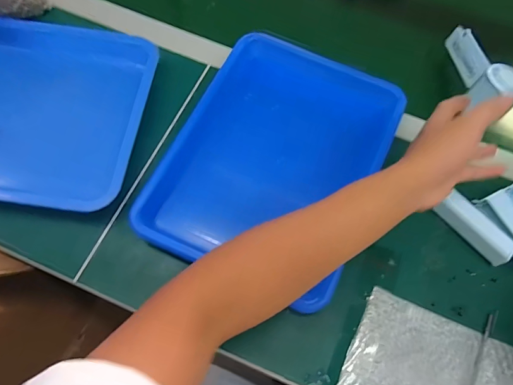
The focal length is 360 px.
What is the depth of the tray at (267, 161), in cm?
46.9
